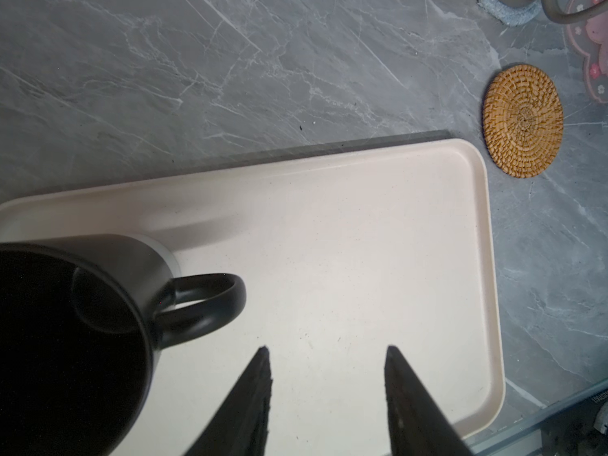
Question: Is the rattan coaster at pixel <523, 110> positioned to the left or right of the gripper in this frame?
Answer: right

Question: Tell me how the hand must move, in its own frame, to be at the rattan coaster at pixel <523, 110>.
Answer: Right: 205 mm / up: 44 mm / forward: 228 mm.

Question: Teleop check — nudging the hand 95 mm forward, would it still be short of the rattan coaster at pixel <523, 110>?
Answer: Yes.

